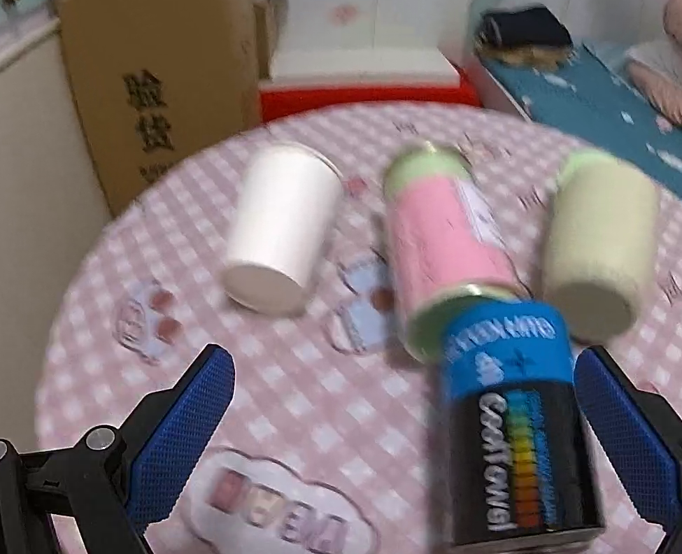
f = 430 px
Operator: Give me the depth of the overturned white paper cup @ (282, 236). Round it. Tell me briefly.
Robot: Close to 24 cm.
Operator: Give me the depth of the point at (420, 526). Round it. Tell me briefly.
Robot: Depth: 18 cm.
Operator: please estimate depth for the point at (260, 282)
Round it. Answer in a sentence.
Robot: The camera is 24 cm from the point at (260, 282).
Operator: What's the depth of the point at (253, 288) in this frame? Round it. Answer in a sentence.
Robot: I'd say 25 cm.
